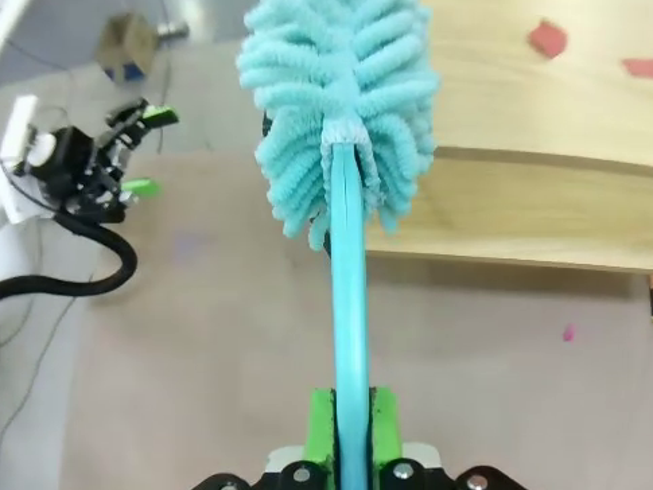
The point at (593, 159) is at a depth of 9.5 inches.
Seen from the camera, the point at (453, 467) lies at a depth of 19.5 inches.
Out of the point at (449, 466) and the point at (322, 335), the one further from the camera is the point at (322, 335).
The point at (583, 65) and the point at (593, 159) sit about 2.6 inches from each other.
